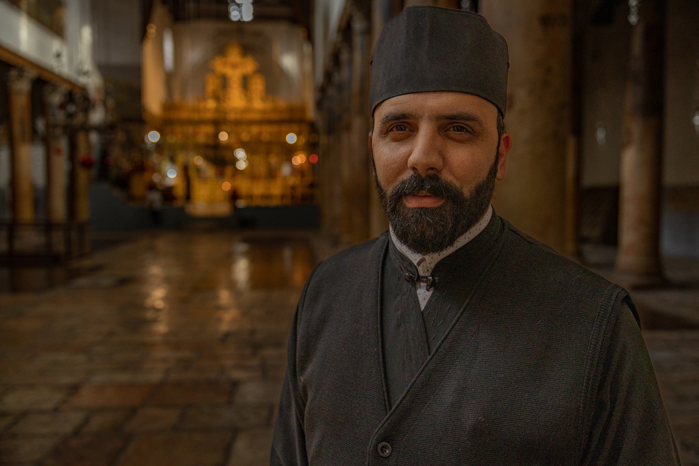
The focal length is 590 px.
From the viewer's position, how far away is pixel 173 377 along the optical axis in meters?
4.45

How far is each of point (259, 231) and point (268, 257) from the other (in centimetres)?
878

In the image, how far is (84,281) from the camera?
30.8ft

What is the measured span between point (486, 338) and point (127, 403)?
11.2 feet

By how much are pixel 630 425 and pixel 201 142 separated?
26.1 meters

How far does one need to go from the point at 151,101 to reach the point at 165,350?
72.6 feet

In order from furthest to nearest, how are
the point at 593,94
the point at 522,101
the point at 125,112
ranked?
1. the point at 125,112
2. the point at 593,94
3. the point at 522,101

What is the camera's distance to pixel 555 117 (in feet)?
10.9

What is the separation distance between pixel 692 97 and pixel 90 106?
39.5 feet

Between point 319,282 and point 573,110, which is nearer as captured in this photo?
point 319,282

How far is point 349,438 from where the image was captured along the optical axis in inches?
46.9

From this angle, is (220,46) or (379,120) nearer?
(379,120)

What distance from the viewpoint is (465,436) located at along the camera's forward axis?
1.07 meters

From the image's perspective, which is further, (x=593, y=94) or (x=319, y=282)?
(x=593, y=94)

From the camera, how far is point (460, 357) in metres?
1.11

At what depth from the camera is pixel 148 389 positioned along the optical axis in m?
4.21

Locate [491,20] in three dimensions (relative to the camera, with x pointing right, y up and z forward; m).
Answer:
(0.83, 1.23, 3.46)

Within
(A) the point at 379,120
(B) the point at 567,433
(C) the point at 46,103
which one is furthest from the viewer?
(C) the point at 46,103

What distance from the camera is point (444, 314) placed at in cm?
119

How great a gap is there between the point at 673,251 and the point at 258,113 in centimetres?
1923

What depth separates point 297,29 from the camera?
3238 centimetres

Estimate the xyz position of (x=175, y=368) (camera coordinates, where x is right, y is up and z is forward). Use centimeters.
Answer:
(-137, -107, 470)

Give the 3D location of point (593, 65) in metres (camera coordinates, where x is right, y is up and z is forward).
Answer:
(5.75, 3.95, 13.99)
